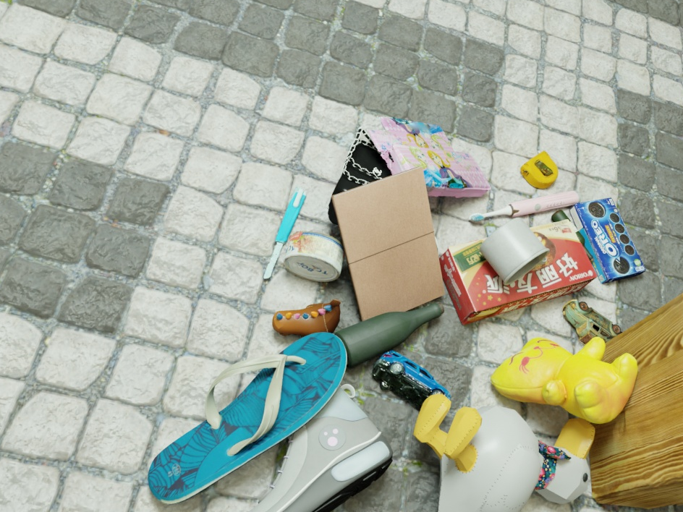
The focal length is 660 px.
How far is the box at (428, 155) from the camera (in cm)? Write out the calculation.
Edge pixels: (384, 117), (467, 197)
True span ≈ 18.7 cm
Span in pixels = √((467 − 384)² + (197 − 117)²) = 115 px
Depth = focal length × true span / span in pixels = 660 × 18.7 / 115 = 107.3 cm
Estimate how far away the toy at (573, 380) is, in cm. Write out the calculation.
Edge pixels: (507, 358), (631, 394)
True span ≈ 18.6 cm
Span in pixels = √((631 − 507)² + (394 − 358)²) = 129 px
Depth = focal length × true span / span in pixels = 660 × 18.6 / 129 = 95.2 cm
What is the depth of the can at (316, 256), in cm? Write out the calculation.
Edge pixels: (283, 256), (343, 256)
True span ≈ 8.8 cm
Span in pixels = 343 − 283 = 60 px
Depth = focal length × true span / span in pixels = 660 × 8.8 / 60 = 96.8 cm
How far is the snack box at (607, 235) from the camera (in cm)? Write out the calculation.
Edge pixels: (589, 201), (624, 277)
True span ≈ 14.9 cm
Span in pixels = √((624 − 589)² + (277 − 201)²) = 84 px
Depth = focal length × true span / span in pixels = 660 × 14.9 / 84 = 117.1 cm
